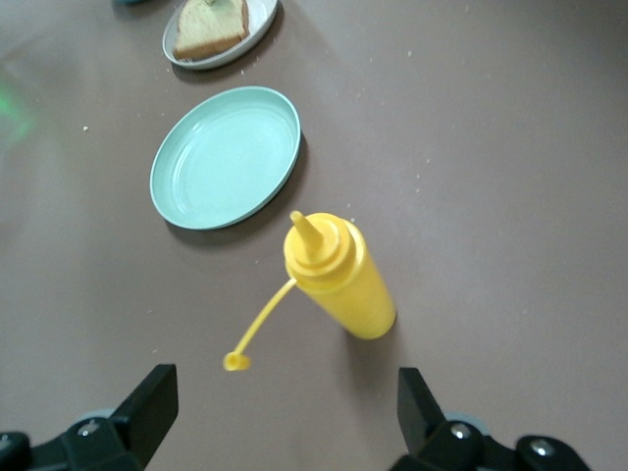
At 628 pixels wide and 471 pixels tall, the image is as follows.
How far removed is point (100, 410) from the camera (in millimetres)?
377

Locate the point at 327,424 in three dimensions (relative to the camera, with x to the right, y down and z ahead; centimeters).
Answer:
(0.9, 15.0, 30.2)

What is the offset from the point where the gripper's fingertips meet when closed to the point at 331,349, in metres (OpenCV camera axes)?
(0.023, 0.037, 0.163)

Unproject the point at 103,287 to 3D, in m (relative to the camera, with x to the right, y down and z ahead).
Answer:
(-0.253, 0.060, 0.448)

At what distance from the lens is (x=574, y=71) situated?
364 millimetres

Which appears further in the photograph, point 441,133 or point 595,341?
point 441,133

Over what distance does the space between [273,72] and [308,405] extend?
1.371ft

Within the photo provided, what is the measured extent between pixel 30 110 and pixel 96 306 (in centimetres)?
49.1

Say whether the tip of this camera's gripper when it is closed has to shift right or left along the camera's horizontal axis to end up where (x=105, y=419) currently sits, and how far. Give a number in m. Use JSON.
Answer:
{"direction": "left", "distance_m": 0.052}

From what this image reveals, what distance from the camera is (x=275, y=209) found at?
41.2cm

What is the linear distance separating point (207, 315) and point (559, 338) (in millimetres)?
308

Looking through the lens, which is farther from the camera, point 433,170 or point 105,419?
point 433,170

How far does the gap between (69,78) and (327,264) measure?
2.481ft

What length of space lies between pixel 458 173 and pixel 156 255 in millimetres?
341

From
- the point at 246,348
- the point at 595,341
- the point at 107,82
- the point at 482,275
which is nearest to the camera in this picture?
the point at 595,341

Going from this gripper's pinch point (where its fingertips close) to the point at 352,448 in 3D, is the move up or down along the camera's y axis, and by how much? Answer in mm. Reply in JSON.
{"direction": "down", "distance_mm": 102}

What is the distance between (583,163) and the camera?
32.4cm

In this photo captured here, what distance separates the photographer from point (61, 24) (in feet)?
2.679

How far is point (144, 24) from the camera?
69.4 cm

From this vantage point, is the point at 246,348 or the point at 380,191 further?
the point at 380,191

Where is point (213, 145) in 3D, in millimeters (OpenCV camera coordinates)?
(-131, -116, 481)

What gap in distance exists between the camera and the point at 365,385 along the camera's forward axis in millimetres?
305

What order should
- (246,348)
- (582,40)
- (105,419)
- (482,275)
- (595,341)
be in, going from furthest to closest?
1. (582,40)
2. (246,348)
3. (482,275)
4. (595,341)
5. (105,419)

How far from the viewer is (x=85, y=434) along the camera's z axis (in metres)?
0.102

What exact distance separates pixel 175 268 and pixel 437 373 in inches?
11.49

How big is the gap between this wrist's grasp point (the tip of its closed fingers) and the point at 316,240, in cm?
6.7

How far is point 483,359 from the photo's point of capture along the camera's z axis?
0.937ft
